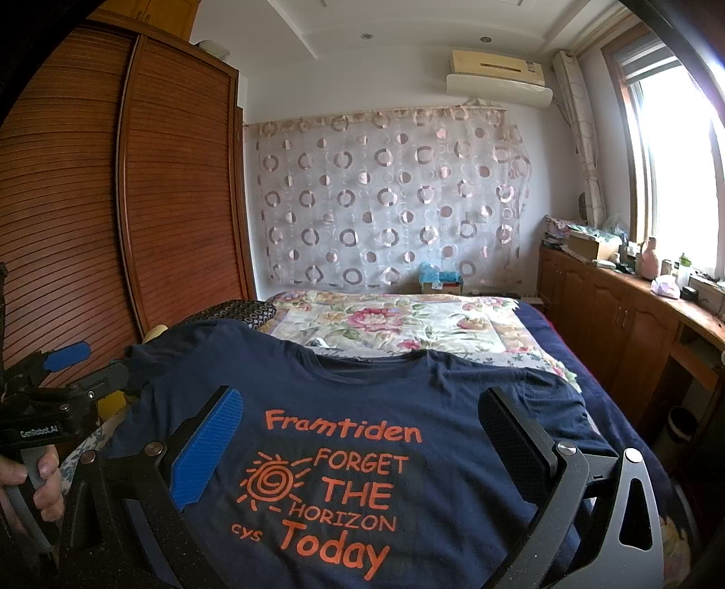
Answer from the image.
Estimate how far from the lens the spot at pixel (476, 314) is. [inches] 42.8 inches
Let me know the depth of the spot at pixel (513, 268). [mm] 1909 millimeters
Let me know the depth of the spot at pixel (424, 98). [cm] 165.2 centimeters
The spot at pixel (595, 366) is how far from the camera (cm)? 114.1 centimeters
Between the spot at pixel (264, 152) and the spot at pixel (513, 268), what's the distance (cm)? 213.1 centimeters
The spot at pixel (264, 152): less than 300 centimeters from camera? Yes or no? Yes
